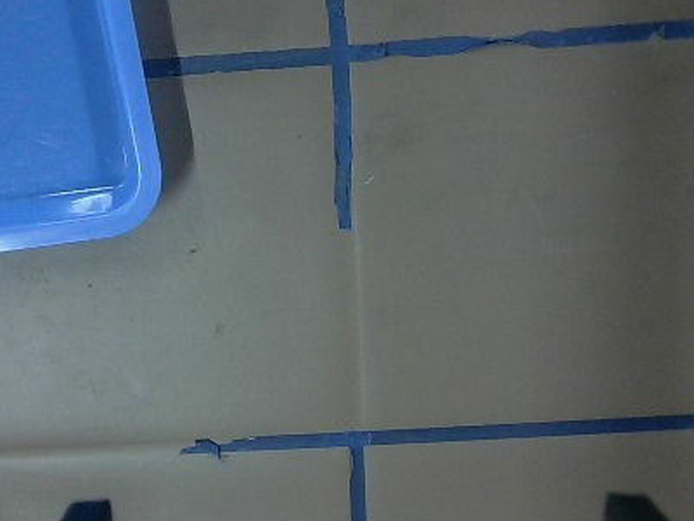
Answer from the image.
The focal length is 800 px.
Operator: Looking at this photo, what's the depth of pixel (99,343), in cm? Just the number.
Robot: 49
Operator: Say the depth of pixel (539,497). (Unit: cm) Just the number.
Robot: 53
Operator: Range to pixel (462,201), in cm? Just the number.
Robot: 47
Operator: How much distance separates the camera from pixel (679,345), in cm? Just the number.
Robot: 51
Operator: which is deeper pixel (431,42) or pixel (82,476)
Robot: pixel (82,476)
